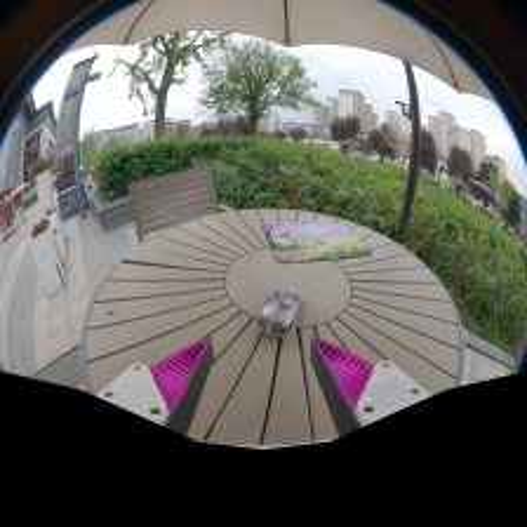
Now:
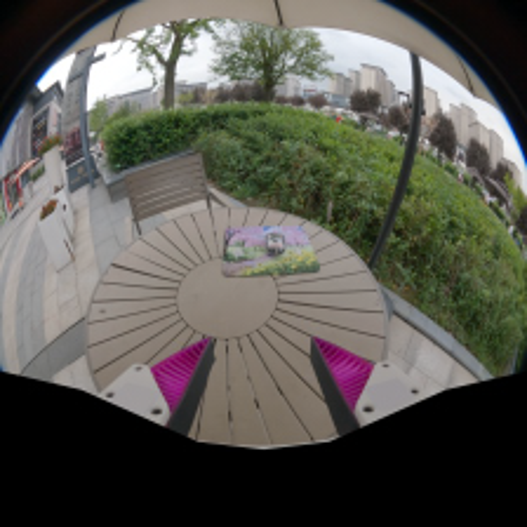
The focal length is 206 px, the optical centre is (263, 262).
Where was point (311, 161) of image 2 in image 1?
[309, 183]
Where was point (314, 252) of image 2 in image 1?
[359, 241]
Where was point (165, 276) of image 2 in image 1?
[203, 267]
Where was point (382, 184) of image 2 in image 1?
[381, 197]
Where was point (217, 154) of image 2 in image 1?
hidden
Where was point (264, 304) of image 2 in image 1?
[338, 285]
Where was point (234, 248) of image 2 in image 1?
[279, 238]
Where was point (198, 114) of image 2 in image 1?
[190, 144]
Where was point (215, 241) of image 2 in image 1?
[253, 234]
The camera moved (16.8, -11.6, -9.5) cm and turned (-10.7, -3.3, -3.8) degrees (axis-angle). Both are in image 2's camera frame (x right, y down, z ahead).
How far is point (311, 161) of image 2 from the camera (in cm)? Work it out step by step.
In image 1: (309, 183)
Lens distortion: too large to triangulate
Estimated depth ≈ 186.8 cm
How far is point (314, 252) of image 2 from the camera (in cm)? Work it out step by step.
In image 1: (359, 241)
Lens distortion: too large to triangulate
Estimated depth ≈ 61.8 cm
